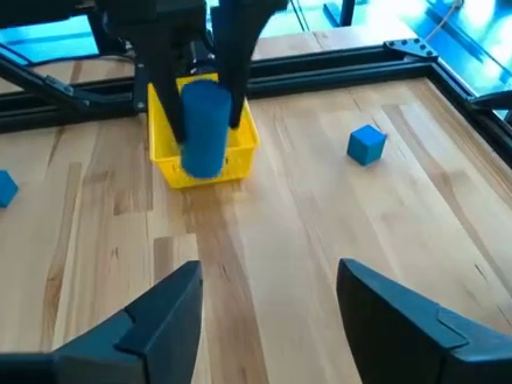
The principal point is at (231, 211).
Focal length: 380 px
- Give the blue cylinder's coordinates in the camera frame, in cm, with axes x right, y down, z forward.
= (-2.0, -6.6, 22.1)
